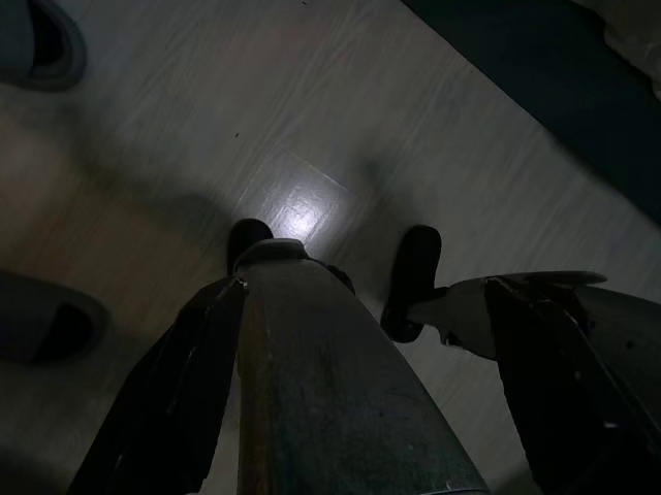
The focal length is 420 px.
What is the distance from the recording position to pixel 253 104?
552mm

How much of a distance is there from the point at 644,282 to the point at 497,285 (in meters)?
0.860

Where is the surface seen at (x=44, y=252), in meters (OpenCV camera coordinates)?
(-0.351, 0.007, 0.508)

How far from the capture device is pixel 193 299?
3.62 inches

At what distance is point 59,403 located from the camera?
0.525 meters

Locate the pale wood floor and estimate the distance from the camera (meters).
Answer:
[311,112], 0.574 meters

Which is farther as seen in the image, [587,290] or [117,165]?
[117,165]

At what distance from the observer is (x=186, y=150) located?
0.537m

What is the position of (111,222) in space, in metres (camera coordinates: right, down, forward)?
(-0.279, -0.030, 0.524)

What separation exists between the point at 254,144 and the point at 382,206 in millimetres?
202

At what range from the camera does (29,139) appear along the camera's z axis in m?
0.493

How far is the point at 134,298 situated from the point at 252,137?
25.9 cm

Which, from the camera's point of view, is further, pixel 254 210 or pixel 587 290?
pixel 254 210

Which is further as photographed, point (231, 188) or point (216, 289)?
point (231, 188)

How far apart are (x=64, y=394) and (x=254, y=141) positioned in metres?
0.403

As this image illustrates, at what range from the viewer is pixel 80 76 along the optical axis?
0.496 meters

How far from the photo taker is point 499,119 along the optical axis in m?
0.650

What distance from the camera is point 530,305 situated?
9.0 centimetres
